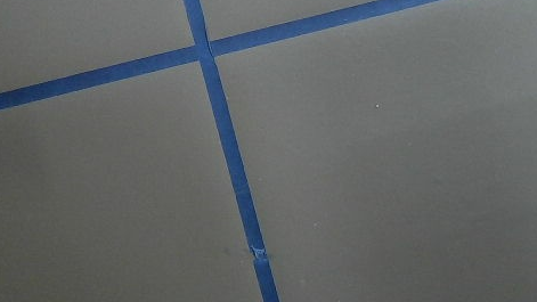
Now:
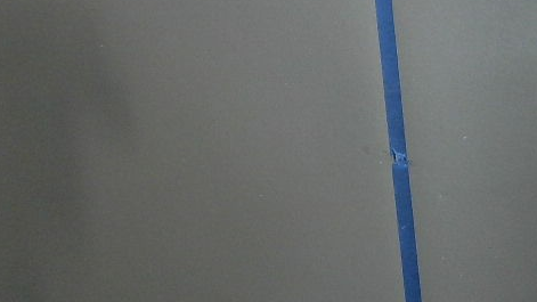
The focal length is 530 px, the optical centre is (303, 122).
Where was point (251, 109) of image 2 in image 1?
[108, 232]
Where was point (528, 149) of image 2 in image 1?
[373, 226]
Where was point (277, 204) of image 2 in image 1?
out of view
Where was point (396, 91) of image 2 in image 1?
[245, 192]
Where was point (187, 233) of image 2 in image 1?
out of view
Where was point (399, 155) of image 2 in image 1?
[258, 251]
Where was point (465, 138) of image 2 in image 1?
[316, 225]
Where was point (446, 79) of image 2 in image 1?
[290, 174]
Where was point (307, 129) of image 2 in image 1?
[166, 241]
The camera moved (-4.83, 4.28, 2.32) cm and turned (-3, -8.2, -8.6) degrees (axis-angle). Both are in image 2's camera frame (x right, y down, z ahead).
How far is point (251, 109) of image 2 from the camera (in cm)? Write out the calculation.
Match in image 1: (108, 232)
Lens distortion: small
With the camera's turn undone = (108, 232) rotated by (3, 8.2, 8.6) degrees = (180, 176)
Disparity in x = 180 - 251 = -71 px
Pixels from centre = 180 - 303 = -123 px
Depth = (focal length · move right - pixels from centre · move ahead) / disparity = (530 · (-4.83) - (-123) · 2.32) / (-71) = (-2559.9 - (-285.36)) / (-71) = -2274.54 / (-71) = 32.0 cm
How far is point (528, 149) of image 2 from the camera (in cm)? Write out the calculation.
Match in image 1: (373, 226)
Lens distortion: small
With the camera's turn undone = (373, 226) rotated by (3, 8.2, 8.6) degrees = (436, 215)
Disparity in x = 436 - 528 = -92 px
Pixels from centre = 436 - 303 = 133 px
Depth = (focal length · move right - pixels from centre · move ahead) / disparity = (530 · (-4.83) - 133 · 2.32) / (-92) = (-2559.9 - 308.56) / (-92) = -2868.46 / (-92) = 31.2 cm
